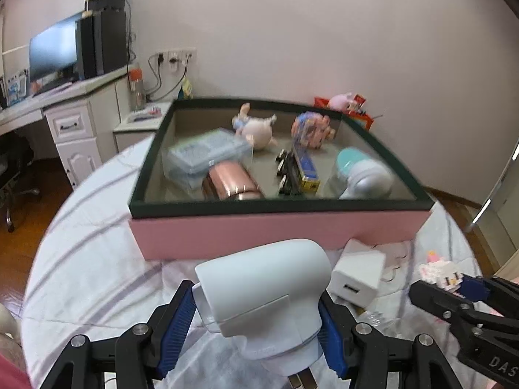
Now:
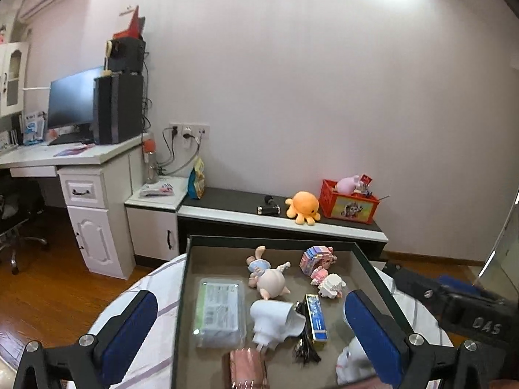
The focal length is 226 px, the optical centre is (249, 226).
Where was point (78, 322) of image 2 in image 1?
hidden
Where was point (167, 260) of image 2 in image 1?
hidden
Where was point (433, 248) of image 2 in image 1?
[430, 179]
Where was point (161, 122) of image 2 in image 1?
[146, 53]
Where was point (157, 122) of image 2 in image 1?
[142, 53]
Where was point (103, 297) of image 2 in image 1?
hidden
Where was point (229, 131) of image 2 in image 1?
[217, 53]
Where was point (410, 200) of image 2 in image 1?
[406, 126]
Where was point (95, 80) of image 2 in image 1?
[77, 21]
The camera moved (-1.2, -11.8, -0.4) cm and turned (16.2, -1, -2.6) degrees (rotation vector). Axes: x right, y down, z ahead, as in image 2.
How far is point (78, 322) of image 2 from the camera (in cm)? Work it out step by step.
Match in image 1: hidden, so can't triangulate
Depth by eye: about 83.5 cm
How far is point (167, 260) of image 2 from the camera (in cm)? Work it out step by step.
Match in image 1: hidden, so can't triangulate
Depth by eye: about 124.9 cm
